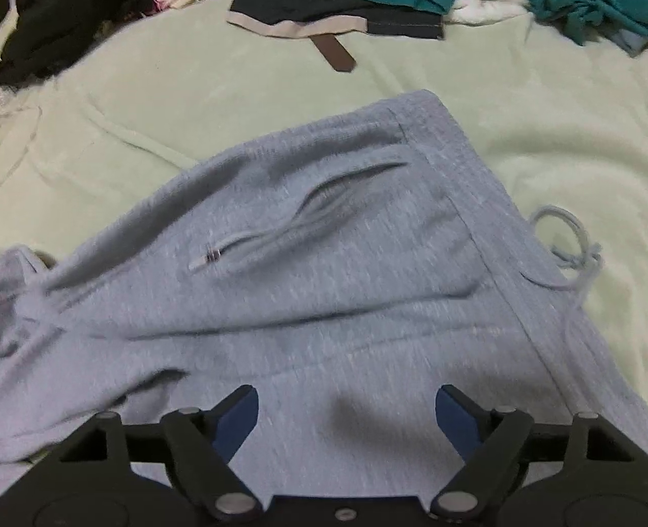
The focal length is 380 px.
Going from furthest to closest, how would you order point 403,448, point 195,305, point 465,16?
point 465,16, point 195,305, point 403,448

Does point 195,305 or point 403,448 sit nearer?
point 403,448

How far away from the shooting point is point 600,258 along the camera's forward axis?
0.261 meters

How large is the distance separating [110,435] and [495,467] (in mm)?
86

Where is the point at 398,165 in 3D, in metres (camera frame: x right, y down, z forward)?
(0.051, -0.070, 0.257)

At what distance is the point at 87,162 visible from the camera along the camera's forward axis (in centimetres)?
37.5

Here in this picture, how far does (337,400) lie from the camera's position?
22.2 centimetres

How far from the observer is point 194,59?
397 mm

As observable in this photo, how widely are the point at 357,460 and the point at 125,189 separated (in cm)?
33.2

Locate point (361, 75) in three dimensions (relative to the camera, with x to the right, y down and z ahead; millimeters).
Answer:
(34, -191, 349)

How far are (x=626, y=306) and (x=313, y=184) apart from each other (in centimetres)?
27.4

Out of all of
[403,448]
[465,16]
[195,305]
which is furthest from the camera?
[465,16]

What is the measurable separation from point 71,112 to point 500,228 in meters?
0.544

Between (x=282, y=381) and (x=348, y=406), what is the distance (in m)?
0.046

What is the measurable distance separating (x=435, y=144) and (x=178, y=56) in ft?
1.140

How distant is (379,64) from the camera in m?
0.350

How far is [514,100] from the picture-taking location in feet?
1.037

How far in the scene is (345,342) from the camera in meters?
0.242

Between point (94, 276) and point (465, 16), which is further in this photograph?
point (465, 16)

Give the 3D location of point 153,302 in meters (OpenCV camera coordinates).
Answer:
(-0.119, 0.025, 0.244)

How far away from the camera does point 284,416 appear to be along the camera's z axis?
8.83 inches

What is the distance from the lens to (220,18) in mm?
419

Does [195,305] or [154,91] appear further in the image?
[154,91]
